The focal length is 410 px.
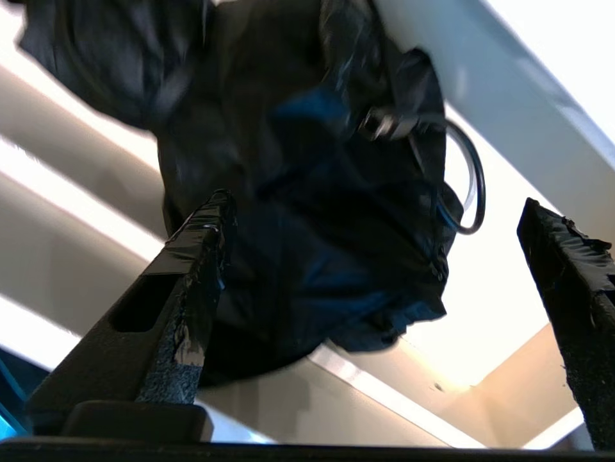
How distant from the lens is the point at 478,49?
0.217 meters

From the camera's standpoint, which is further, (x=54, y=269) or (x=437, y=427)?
(x=437, y=427)

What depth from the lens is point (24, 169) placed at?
0.647 ft

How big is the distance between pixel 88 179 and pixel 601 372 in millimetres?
218

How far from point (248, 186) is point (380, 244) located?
5.9 centimetres

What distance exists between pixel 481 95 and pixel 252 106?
142 millimetres

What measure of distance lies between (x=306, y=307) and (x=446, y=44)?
157 millimetres

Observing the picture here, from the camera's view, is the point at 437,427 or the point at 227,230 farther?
the point at 437,427

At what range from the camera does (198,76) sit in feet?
0.576

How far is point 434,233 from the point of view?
0.183 meters

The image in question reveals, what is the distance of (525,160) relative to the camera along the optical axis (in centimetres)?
24.1

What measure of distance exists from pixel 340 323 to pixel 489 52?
16.6cm

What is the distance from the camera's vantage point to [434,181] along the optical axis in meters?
0.180

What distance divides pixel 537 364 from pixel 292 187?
0.773 feet

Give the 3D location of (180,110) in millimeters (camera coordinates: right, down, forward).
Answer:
(-53, -50, 179)

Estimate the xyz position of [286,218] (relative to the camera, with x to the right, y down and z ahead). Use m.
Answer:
(-0.008, -0.005, 0.169)

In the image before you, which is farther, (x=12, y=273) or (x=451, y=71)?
(x=451, y=71)

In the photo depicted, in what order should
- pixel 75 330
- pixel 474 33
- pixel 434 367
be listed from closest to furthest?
pixel 75 330, pixel 474 33, pixel 434 367

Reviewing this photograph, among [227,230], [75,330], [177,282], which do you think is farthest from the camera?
[75,330]

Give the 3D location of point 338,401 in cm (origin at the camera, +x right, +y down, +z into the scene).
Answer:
(1.6, 8.7, 21.0)

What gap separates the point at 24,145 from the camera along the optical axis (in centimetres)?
20.2

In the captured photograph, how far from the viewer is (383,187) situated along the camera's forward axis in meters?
0.168

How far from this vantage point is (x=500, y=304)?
281 mm
